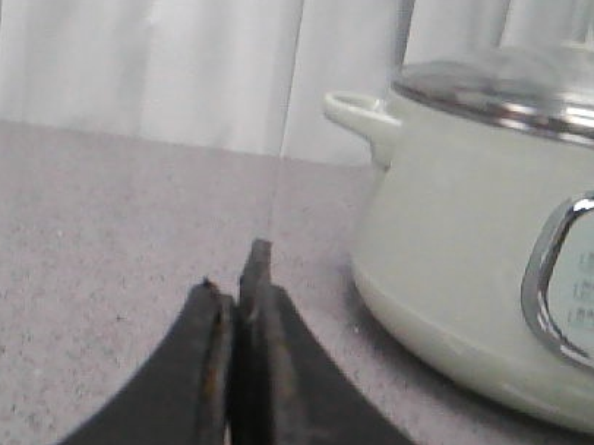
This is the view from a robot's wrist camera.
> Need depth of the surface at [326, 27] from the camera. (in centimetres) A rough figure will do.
About 75 centimetres from the camera.
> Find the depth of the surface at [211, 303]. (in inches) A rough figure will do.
The surface at [211, 303] sits about 5 inches away.
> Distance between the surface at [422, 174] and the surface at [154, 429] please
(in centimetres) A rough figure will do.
Close to 29 centimetres.
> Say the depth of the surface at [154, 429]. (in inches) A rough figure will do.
It's roughly 3 inches from the lens.
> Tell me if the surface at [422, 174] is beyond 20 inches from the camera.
Nope
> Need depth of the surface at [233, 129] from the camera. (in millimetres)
I'd estimate 788 millimetres.
